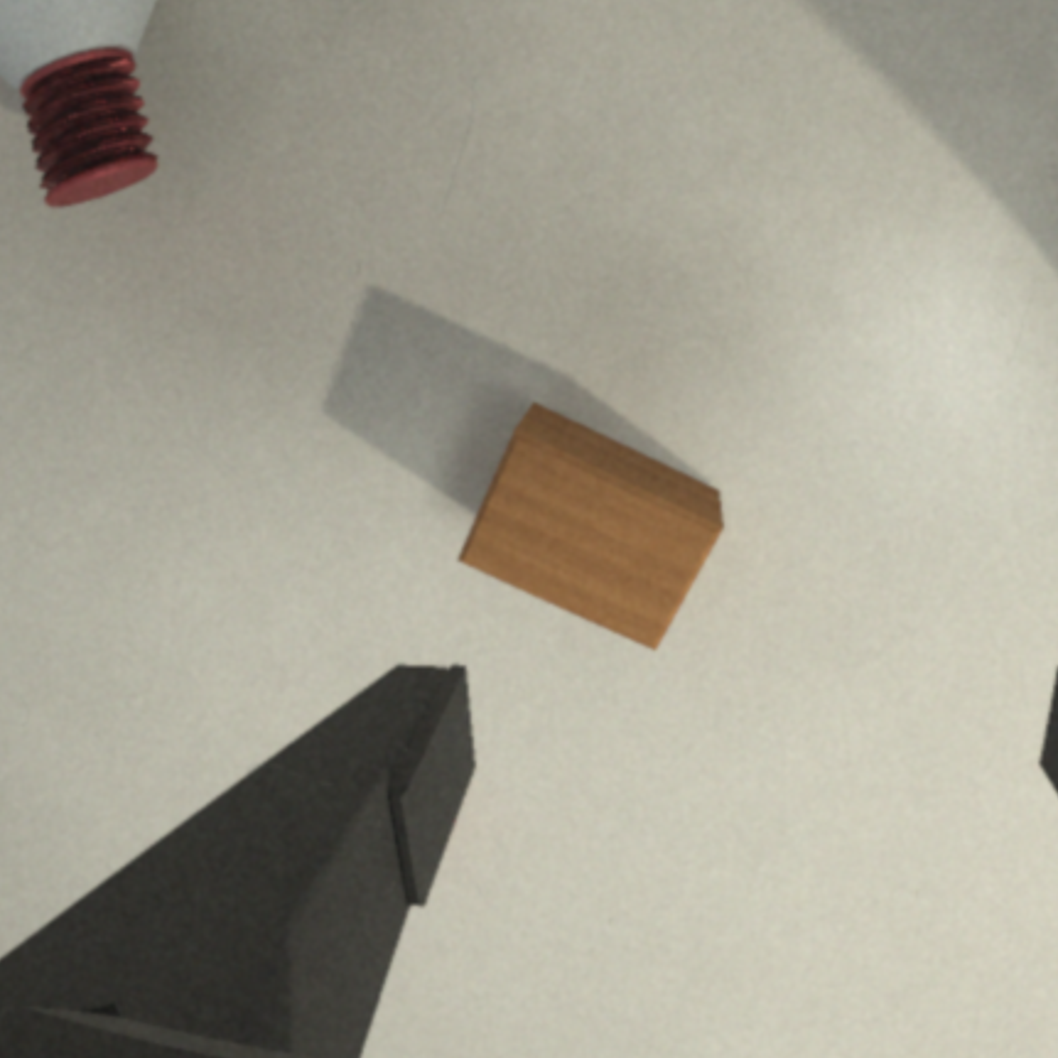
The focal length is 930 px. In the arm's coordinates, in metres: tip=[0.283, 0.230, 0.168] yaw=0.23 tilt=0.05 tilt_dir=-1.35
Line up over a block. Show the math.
Block: pixel (592, 526)
Going straight down, the gripper lands at: (726, 456)
Offset right in the picture ≈ -0.027 m
Offset up in the picture ≈ -0.007 m
Picture right, in the arm's axes = (cos(yaw), sin(yaw)) = (cos(0.23), sin(0.23)) = (0.974, 0.228)
Picture up, in the arm's axes = (-sin(yaw), cos(yaw)) = (-0.228, 0.974)
Move = offset right * picture right + offset up * picture up = -0.027 * (0.974, 0.228) + (-0.007) * (-0.228, 0.974) = (-0.025, -0.013) m
New position = tip + move = (0.283, 0.230) + (-0.025, -0.013) = (0.258, 0.217) m
Length of the move = sqrt((-0.025)^2 + (-0.013)^2) = 0.028 m
Lined up to begin with (within 0.02 m)? 0.028 >= 0.02, so no
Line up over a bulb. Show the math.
Bulb: pixel (60, 35)
Going straight down, the gripper lands at: (726, 456)
Offset right in the picture ≈ -0.127 m
Offset up in the picture ≈ 0.094 m
Picture right, in the arm's axes = (cos(yaw), sin(yaw)) = (cos(0.23), sin(0.23)) = (0.974, 0.228)
Picture up, in the arm's axes = (-sin(yaw), cos(yaw)) = (-0.228, 0.974)
Move = offset right * picture right + offset up * picture up = -0.127 * (0.974, 0.228) + 0.094 * (-0.228, 0.974) = (-0.145, 0.063) m
New position = tip + move = (0.283, 0.230) + (-0.145, 0.063) = (0.138, 0.293) m
Length of the move = sqrt((-0.145)^2 + 0.063^2) = 0.158 m
Lined up to begin with (within 0.02 m)? 0.158 >= 0.02, so no
